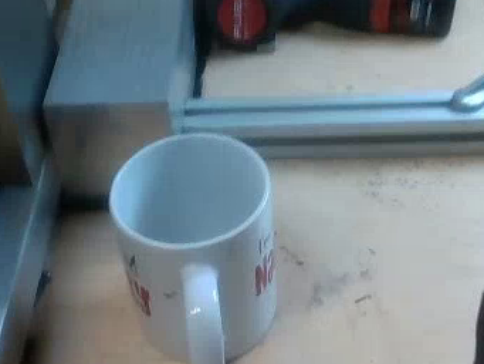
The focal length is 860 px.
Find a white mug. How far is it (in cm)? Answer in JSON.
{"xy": [193, 246], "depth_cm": 40.3}
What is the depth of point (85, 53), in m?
0.555
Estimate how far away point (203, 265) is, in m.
0.410
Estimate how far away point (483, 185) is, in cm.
54.7
